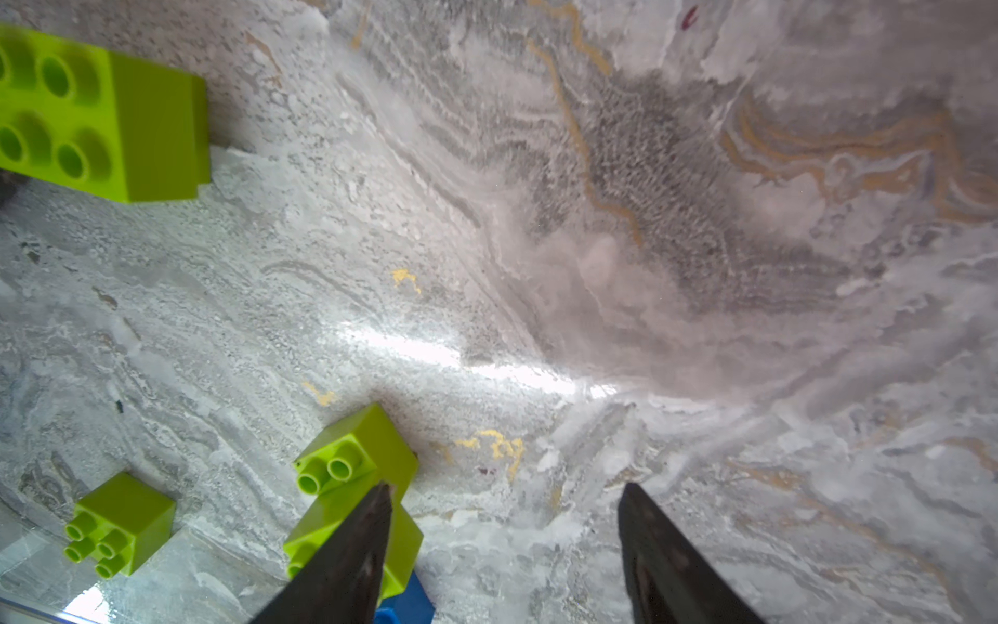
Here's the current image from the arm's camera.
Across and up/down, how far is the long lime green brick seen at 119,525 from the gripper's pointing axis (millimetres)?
left: 178 millimetres, then down: 71 millimetres
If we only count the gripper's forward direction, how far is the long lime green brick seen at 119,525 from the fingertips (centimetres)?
3.9 centimetres
